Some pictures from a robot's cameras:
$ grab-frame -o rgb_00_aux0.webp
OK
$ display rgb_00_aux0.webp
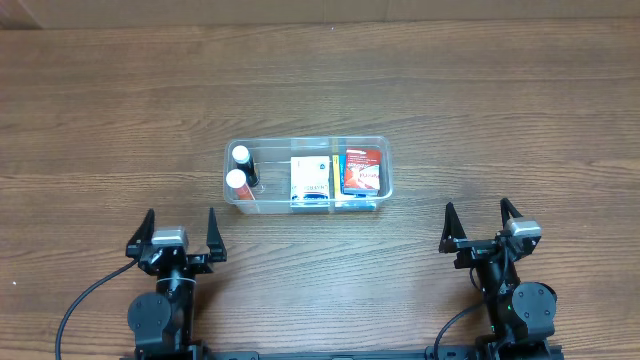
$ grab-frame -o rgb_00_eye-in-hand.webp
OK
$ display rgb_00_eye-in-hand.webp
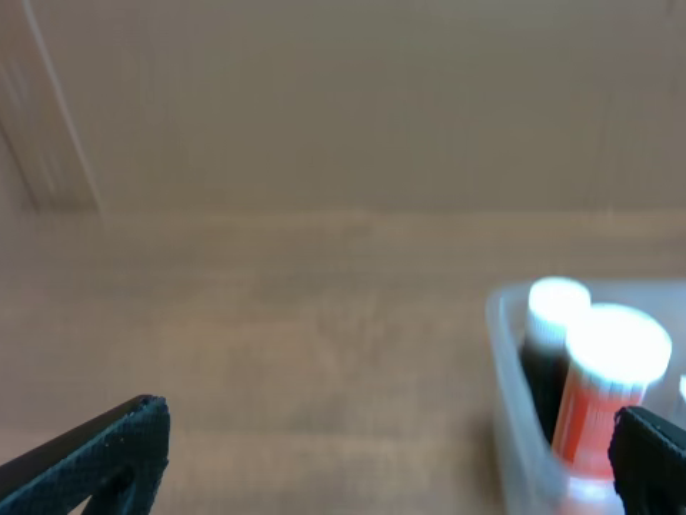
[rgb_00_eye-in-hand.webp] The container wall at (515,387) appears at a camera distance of 200mm.
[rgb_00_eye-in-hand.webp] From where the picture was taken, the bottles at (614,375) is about 145mm away.
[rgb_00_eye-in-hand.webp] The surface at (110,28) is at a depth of 565mm.
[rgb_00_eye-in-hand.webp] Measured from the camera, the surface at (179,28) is 554mm away.
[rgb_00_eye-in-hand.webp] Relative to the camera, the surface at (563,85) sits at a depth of 523mm.
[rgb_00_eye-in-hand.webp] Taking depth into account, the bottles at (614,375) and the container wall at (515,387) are 60mm apart.
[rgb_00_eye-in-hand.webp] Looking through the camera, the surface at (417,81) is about 544mm away.
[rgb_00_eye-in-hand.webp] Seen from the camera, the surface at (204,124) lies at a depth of 606mm.
